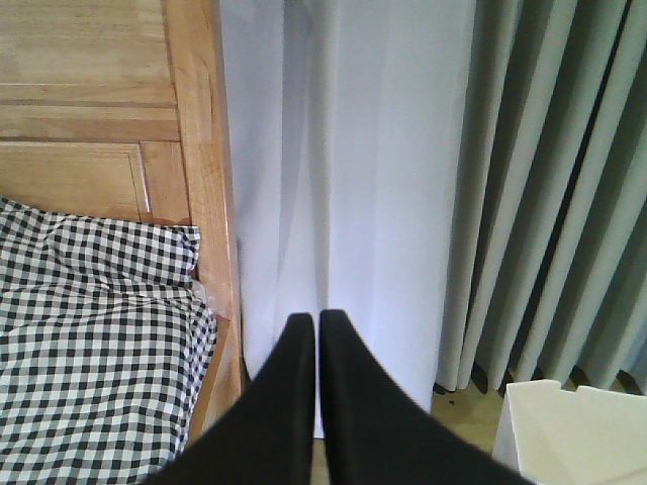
Question: Which is farther away in this picture, pixel (555, 115) or pixel (181, 70)?
Answer: pixel (555, 115)

Question: From the camera, how far is pixel (52, 277)?
Answer: 746 millimeters

Question: Pixel (511, 301) is how far from pixel (52, 277)?
Answer: 928 millimeters

Question: How far is pixel (158, 81) from me, looking through this camera?
Answer: 724 millimeters

Question: Give the depth of pixel (511, 301) relative to the camera.
Answer: 1142 millimeters

Question: What's the distance from my viewpoint to pixel (609, 75)?
Answer: 876 millimeters

Question: Tell me the distance between pixel (181, 70) and pixel (555, 115).
Answer: 696 millimeters

